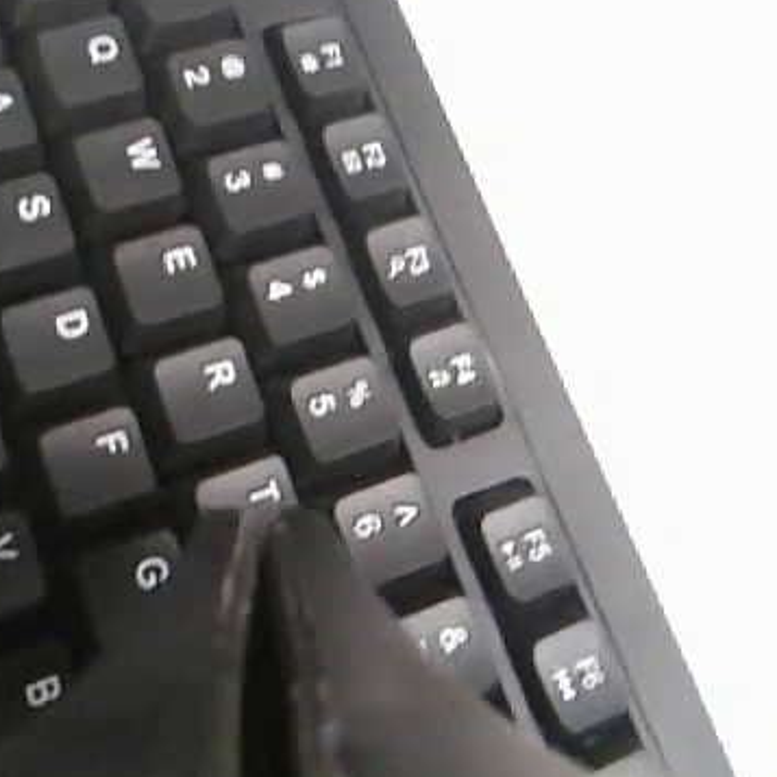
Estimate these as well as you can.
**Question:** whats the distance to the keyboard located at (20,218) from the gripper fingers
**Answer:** The gap is 7.6 centimetres.

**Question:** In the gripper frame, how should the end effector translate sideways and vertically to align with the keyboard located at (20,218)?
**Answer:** It's 3.5 centimetres left and 3.5 centimetres up in the gripper's frame.

